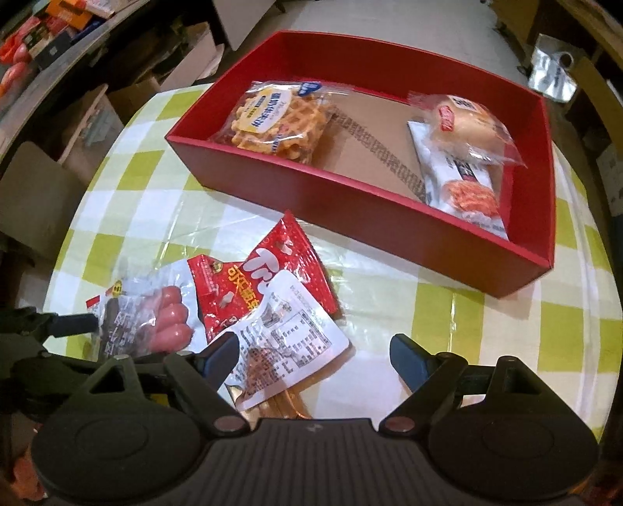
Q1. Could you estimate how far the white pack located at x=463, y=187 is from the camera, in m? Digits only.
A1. 0.175

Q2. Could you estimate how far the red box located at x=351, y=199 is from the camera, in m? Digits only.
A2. 0.159

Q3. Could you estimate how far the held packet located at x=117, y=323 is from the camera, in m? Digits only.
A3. 0.191

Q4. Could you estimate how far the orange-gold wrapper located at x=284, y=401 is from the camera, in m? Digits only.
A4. 0.172

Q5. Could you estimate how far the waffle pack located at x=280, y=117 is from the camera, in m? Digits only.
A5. 0.200

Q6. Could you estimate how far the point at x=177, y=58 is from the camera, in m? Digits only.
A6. 0.467

